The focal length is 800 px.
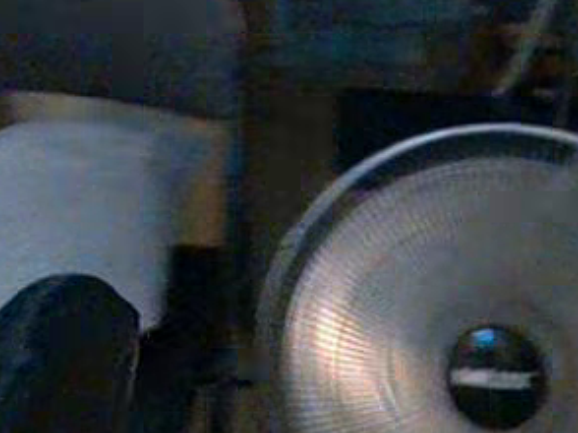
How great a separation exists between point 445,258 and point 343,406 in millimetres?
166

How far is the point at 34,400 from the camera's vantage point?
0.074m

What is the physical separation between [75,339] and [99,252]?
0.607 meters

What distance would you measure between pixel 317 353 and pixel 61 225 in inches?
10.14

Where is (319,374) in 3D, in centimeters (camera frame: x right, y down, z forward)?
(2.9, 14.9, 74.7)

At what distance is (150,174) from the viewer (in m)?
0.779

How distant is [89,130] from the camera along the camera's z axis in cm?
83.9

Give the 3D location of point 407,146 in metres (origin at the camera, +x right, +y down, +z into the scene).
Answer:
(0.110, -0.064, 0.733)

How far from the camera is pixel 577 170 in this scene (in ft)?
2.295

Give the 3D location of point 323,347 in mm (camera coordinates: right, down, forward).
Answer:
(33, 123, 748)

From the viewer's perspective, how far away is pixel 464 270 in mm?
713

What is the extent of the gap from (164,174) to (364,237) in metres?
0.208

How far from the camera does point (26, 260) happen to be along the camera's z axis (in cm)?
67.0

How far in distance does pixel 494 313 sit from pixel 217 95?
1.050ft

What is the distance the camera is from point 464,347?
0.691 metres

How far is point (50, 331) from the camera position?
0.084 meters

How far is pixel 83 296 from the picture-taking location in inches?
3.93
